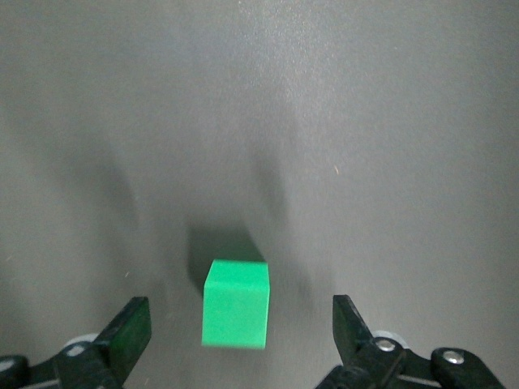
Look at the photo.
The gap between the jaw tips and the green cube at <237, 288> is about 1.5 centimetres.
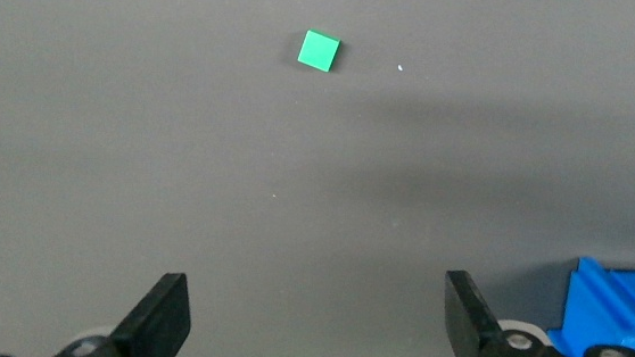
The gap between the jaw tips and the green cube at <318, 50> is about 35.6 centimetres.
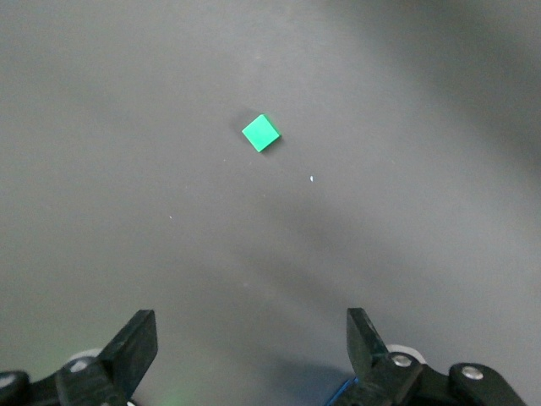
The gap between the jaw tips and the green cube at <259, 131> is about 31.4 centimetres.
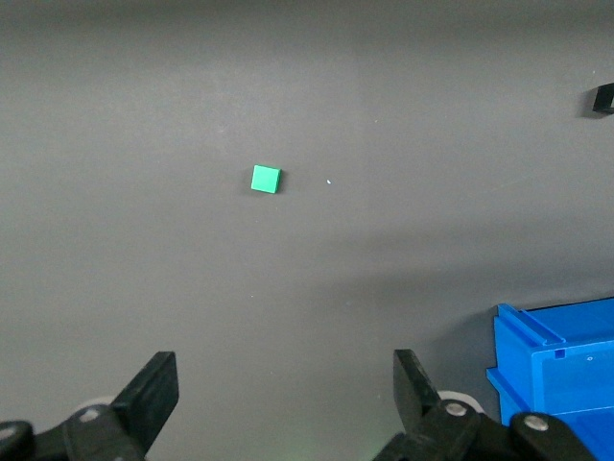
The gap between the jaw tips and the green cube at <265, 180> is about 41.6 centimetres.
